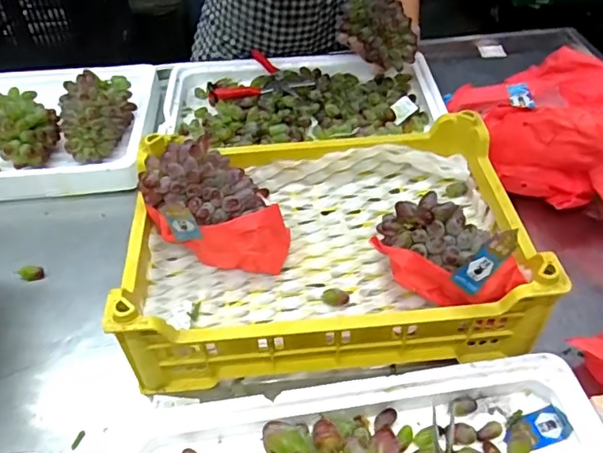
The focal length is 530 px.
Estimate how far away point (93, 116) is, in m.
0.806
